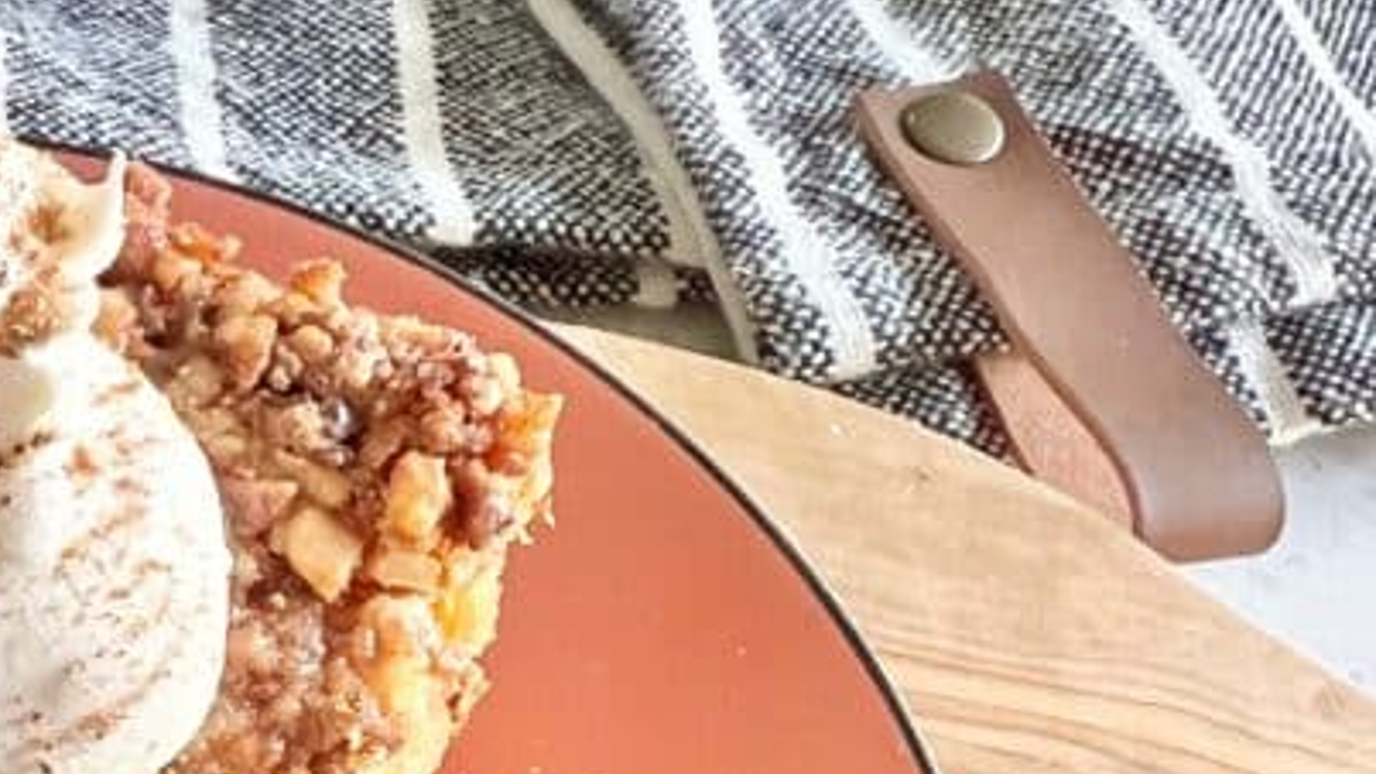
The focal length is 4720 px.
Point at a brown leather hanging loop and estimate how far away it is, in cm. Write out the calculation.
Location: (1076, 327)
Endpoints: (908, 90), (1233, 553)
Span in pixels = sqrt((1233 - 908)**2 + (553 - 90)**2) = 566 px
True span ~ 4.8 cm
Distance from the camera = focal length * true span / span in pixels = 4720 * 4.8 / 566 = 40.0 cm
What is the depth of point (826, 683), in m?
0.353
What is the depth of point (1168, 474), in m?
0.392
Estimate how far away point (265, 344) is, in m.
0.334
